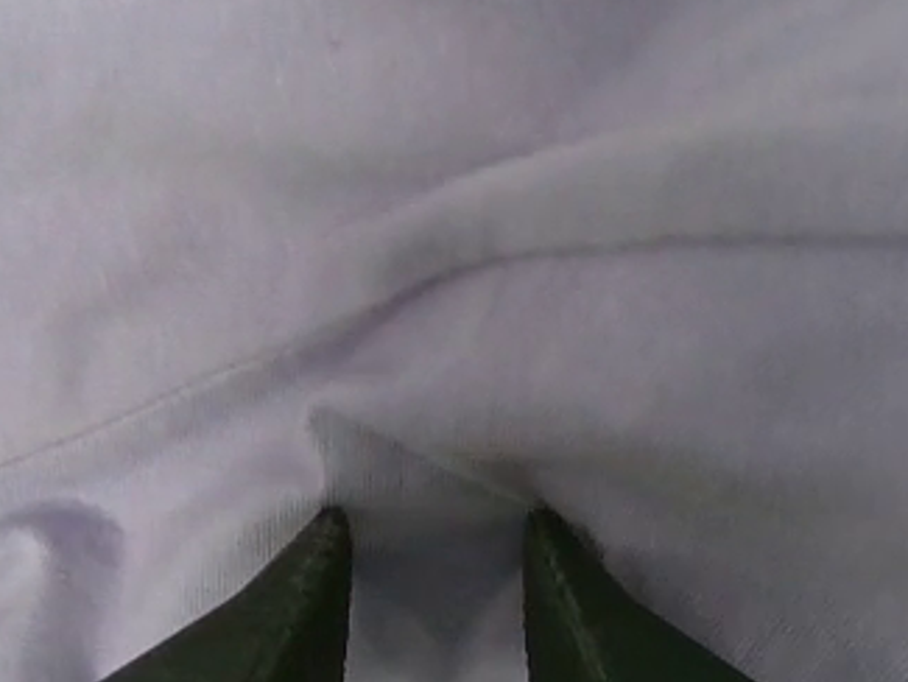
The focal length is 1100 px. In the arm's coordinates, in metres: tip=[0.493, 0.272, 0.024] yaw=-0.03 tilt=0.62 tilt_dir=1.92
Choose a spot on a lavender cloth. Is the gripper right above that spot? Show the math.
Lavender cloth: at (814, 225)
Where the gripper would land: (437, 530)
Offset right in the image ≈ 0.045 m
Offset up in the image ≈ 0.043 m
Image right, in the arm's axes = (cos(yaw), sin(yaw)) = (cos(-0.03), sin(-0.03)) = (1.000, -0.030)
Image up, in the arm's axes = (-sin(yaw), cos(yaw)) = (0.030, 1.000)
Move = offset right * image right + offset up * image up = 0.045 * (1.000, -0.030) + 0.043 * (0.030, 1.000) = (0.046, 0.042) m
New position = tip + move = (0.493, 0.272) + (0.046, 0.042) = (0.539, 0.314) m
Distance to move = sqrt(0.046^2 + 0.042^2) = 0.062 m
Lined up (within 0.02 m)? 0.062 >= 0.02, so no
